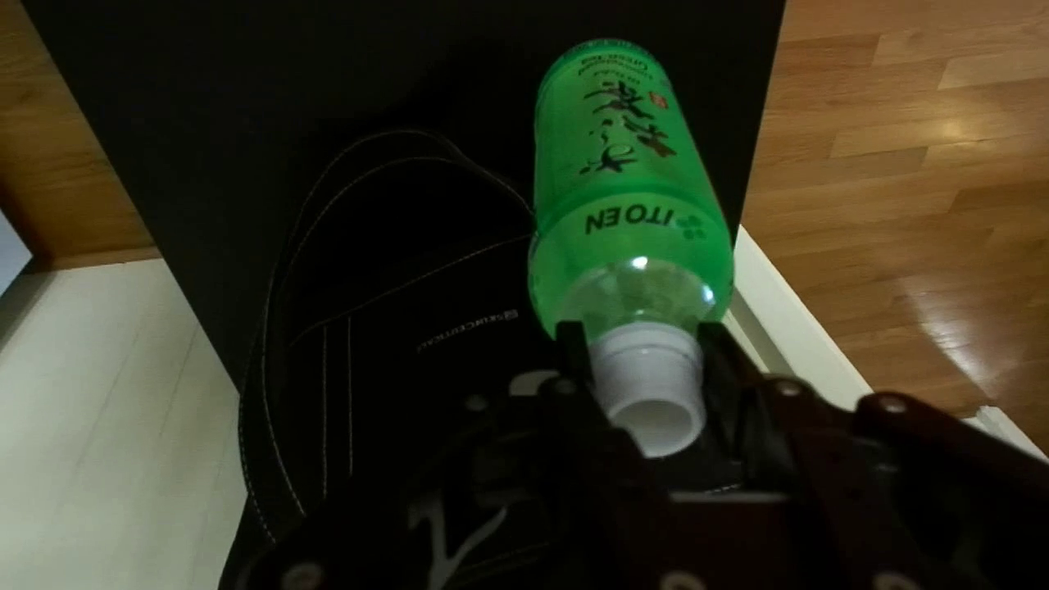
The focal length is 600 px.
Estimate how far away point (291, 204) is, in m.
0.548
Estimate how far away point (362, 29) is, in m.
0.455
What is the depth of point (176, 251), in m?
0.564
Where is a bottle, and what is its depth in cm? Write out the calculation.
Pixel: (632, 247)
Edges: (532, 244), (731, 252)
Size in pixels = √((731 - 532)² + (252 - 244)²) = 199 px
Actual size ≈ 5.9 cm
Depth = focal length · actual size / size in pixels = 600 · 5.9 / 199 = 17.8 cm
